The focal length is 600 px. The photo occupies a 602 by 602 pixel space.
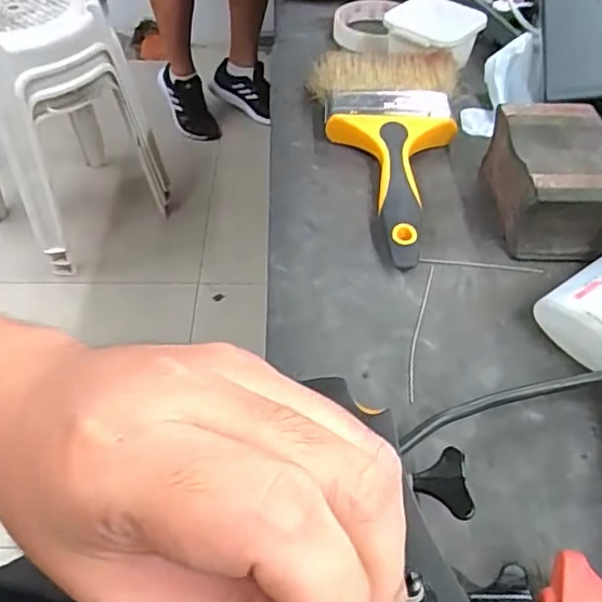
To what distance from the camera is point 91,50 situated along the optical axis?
45.61 inches

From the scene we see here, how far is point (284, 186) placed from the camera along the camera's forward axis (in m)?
0.44

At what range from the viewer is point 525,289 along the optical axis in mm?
372

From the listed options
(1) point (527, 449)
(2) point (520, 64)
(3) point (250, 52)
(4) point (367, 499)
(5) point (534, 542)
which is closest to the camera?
(4) point (367, 499)

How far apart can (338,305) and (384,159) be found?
13.7 cm

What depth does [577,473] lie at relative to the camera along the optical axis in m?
0.29

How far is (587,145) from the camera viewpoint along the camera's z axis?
387 millimetres

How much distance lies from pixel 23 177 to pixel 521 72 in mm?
1108

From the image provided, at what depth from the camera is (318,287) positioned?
373 mm

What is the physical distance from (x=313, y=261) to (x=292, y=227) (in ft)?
0.11

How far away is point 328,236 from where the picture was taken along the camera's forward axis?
0.41 meters

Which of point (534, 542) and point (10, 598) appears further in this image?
point (10, 598)

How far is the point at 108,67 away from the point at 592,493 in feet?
4.03

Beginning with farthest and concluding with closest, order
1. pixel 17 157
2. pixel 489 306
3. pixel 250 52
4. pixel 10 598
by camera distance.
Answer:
1. pixel 250 52
2. pixel 17 157
3. pixel 10 598
4. pixel 489 306

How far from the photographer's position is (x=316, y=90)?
1.620 feet

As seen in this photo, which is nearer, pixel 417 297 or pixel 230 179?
pixel 417 297

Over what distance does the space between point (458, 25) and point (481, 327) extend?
0.30 meters

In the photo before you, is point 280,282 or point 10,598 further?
point 10,598

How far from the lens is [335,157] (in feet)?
1.54

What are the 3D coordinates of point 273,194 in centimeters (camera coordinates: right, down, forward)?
(-2.0, -7.8, 44.1)

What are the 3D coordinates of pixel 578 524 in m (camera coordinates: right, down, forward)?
(0.127, 0.102, 0.274)

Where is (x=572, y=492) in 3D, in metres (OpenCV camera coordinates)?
(0.129, 0.091, 0.286)

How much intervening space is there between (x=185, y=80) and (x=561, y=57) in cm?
142.3
